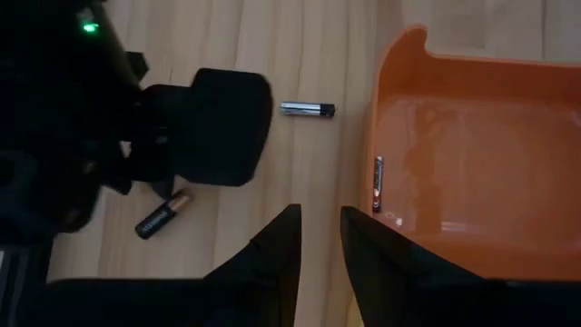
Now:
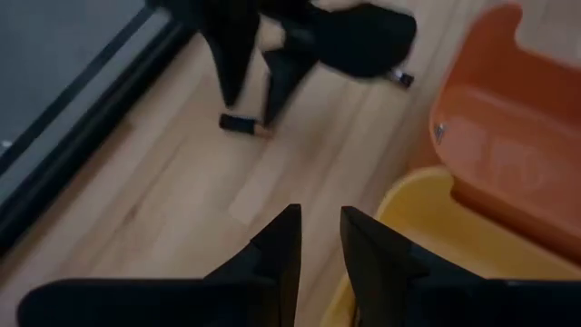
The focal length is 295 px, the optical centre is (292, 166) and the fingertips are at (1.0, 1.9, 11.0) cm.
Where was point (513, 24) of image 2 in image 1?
[422, 41]
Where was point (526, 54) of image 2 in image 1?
[442, 59]
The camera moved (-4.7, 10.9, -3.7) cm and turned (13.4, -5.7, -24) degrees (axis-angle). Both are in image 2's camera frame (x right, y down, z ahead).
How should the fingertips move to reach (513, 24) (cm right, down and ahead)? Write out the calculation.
Match in image 1: (422, 41)
Lens distortion: small
With the camera's turn undone = (422, 41) rotated by (-13.4, 5.7, 24) degrees = (477, 178)
Parallax in y = 178 - 24 = 154 px
Pixels from centre = 178 - 166 = 12 px
Depth = (focal length * move down - pixels from centre * move ahead) / parallax = (295 * 10.9 - 12 * (-3.7)) / 154 = (3215.5 - (-44.4)) / 154 = 3259.9 / 154 = 21.2 cm
Right of the camera ~ 16.1 cm
Down from the camera ~ -10.3 cm
Offset = (right, down, depth) - fingertips = (16.1, -10.3, 21.2) - (1.0, 1.9, 11.0) = (15.1, -12.2, 10.2) cm
If I closed now, would that point be between the fingertips? no
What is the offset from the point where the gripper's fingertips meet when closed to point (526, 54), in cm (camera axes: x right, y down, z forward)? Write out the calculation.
Match in image 1: (442, 59)
Lens distortion: small
With the camera's turn undone = (442, 59) rotated by (-13.4, 5.7, 24) degrees = (493, 203)
Parallax in y = 203 - 54 = 149 px
Pixels from centre = 203 - 166 = 37 px
Depth = (focal length * move down - pixels from centre * move ahead) / parallax = (295 * 10.9 - 37 * (-3.7)) / 149 = (3215.5 - (-136.9)) / 149 = 3352.4 / 149 = 22.5 cm
Right of the camera ~ 18.1 cm
Down from the camera ~ -8.7 cm
Offset = (right, down, depth) - fingertips = (18.1, -8.7, 22.5) - (1.0, 1.9, 11.0) = (17.1, -10.6, 11.5) cm
If I closed now, would that point be between the fingertips? no
